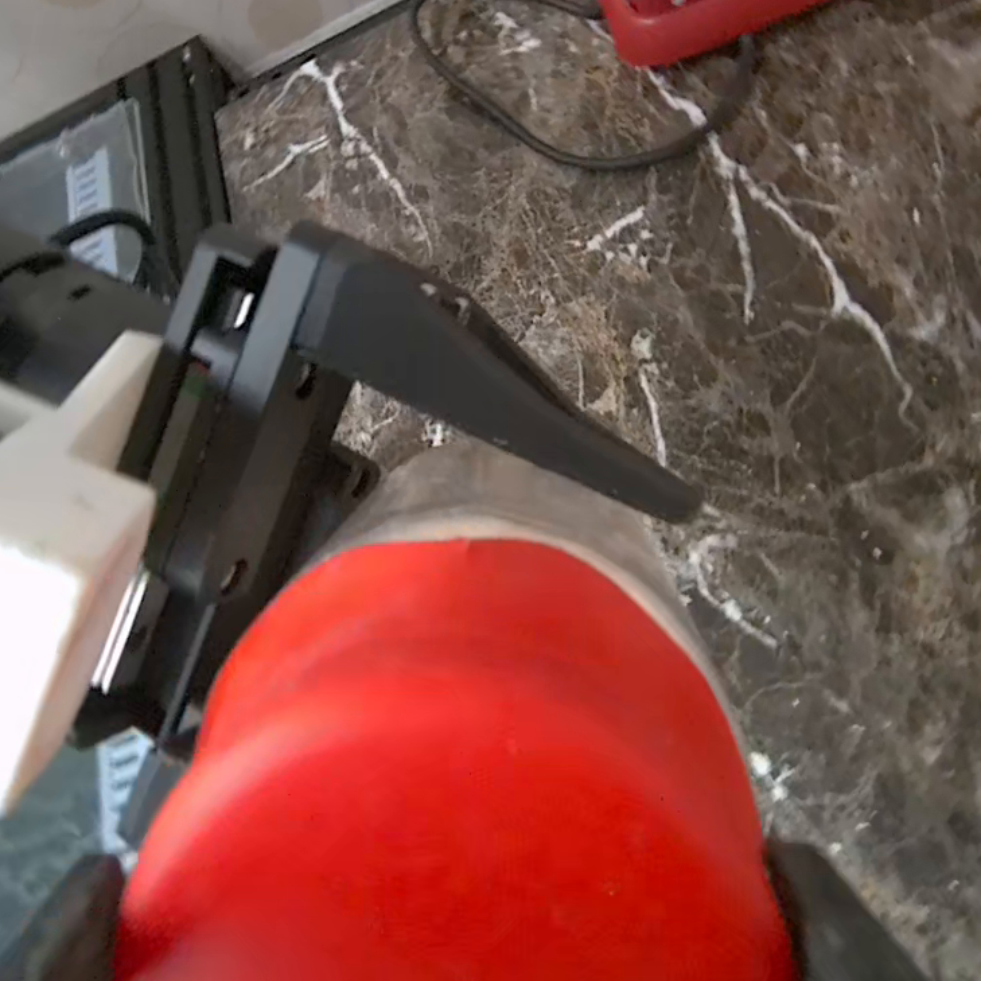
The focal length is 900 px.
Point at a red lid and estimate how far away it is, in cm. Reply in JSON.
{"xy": [454, 948], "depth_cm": 7.4}
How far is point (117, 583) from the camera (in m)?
0.110
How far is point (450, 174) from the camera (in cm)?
57.8
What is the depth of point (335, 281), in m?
0.160
